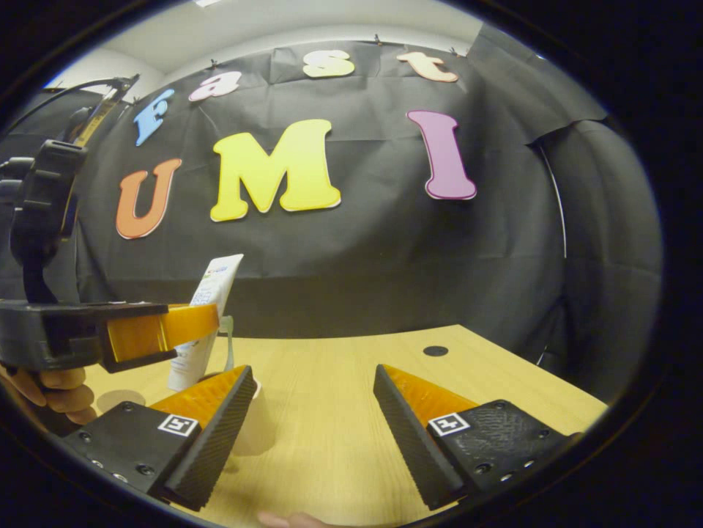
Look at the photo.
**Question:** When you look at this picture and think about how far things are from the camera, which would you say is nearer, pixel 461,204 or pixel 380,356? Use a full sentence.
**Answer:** Of pixel 461,204 and pixel 380,356, nearest the camera position is pixel 380,356.

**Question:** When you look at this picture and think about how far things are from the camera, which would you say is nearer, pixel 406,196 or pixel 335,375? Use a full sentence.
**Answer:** Of pixel 406,196 and pixel 335,375, nearest the camera position is pixel 335,375.

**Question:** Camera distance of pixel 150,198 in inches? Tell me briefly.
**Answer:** Pixel 150,198 appears at a camera distance of 20.4 in.

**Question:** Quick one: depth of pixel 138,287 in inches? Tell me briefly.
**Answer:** The image puts pixel 138,287 at a depth of 19.4 in.

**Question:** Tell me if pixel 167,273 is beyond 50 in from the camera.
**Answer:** no

